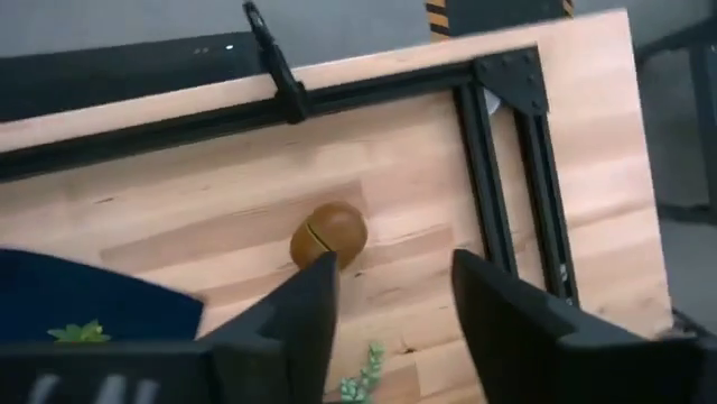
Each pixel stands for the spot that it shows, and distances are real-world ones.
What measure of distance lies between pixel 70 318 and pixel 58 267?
0.136 feet

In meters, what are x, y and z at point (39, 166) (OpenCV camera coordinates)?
(-0.249, -0.028, 0.274)

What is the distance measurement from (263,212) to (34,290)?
0.616ft

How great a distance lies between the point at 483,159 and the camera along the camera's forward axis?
33.3cm

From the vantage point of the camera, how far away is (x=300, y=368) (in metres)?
0.067

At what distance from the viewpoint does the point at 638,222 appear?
0.367 meters

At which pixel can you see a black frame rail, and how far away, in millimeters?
(492, 168), 329 millimeters

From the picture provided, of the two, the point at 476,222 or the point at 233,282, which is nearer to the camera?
the point at 233,282

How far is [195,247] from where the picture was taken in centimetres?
30.9

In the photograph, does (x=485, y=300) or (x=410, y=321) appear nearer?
(x=485, y=300)

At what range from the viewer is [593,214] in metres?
0.358

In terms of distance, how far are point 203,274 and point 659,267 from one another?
1.476 feet

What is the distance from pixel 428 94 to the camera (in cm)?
33.3

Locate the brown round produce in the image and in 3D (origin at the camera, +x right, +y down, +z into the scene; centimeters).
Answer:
(328, 235), at (-2.8, 2.4, 27.9)

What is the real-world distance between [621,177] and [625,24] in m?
0.151

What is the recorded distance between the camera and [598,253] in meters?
0.362

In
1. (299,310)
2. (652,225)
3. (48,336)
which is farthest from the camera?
(652,225)

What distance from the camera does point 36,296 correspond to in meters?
0.286

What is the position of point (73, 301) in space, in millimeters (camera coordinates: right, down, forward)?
(-235, 78, 289)
